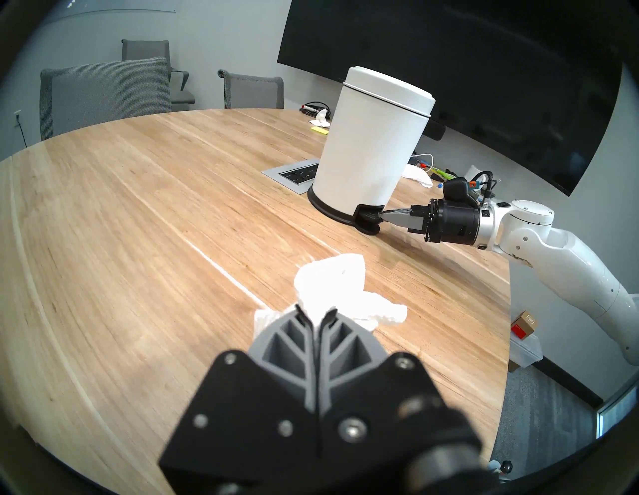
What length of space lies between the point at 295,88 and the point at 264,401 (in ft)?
5.775

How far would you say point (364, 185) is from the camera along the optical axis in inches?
17.70

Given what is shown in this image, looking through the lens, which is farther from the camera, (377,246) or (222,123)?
(222,123)

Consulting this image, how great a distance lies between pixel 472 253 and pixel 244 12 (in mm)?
2040

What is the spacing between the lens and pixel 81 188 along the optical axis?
0.347m

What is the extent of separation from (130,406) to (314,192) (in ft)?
1.505

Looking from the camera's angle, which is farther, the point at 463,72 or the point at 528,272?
the point at 528,272

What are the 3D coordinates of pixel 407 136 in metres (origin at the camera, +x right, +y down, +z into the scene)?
(0.153, -0.188, 0.398)

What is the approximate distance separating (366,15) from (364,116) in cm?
107.0

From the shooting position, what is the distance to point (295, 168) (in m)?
0.644

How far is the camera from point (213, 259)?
1.061 ft

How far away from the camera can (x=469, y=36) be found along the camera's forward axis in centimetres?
80.1

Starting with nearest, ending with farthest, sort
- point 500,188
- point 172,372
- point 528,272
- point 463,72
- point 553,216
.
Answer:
point 172,372
point 553,216
point 463,72
point 500,188
point 528,272

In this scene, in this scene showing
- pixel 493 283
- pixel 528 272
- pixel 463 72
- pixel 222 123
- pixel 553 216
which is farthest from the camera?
pixel 528 272

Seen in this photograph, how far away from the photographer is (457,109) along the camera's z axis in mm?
964

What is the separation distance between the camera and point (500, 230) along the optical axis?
0.381m

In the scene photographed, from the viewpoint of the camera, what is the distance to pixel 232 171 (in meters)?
0.532

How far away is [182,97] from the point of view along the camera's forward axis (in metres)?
1.817

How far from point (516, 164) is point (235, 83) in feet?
4.386

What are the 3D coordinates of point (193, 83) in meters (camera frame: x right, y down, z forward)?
(-1.095, -1.429, 1.899)

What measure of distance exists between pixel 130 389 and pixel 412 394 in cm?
24.0

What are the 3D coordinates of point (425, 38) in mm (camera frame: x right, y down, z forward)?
(470, -909, 899)

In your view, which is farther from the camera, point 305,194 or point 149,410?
point 305,194
